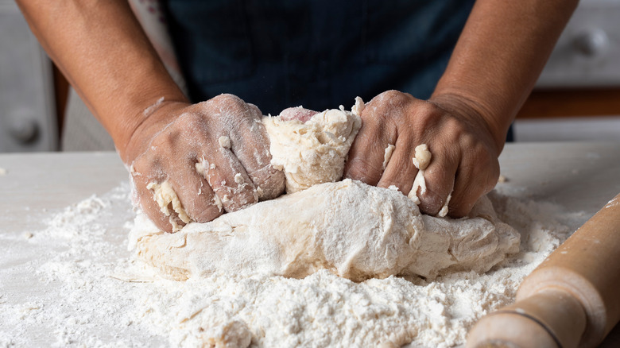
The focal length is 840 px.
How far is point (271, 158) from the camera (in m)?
0.537
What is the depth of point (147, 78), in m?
0.612
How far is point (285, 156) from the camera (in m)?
0.530
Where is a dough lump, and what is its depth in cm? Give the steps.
Pixel: (327, 220)
Endpoints: (136, 220), (517, 236)
Size in pixels = √((517 − 136)² + (236 − 220)²) = 381 px
Real size ≈ 24.0 cm
Depth = focal length × real size ÷ size in pixels = 840 × 24.0 ÷ 381 = 52.9 cm
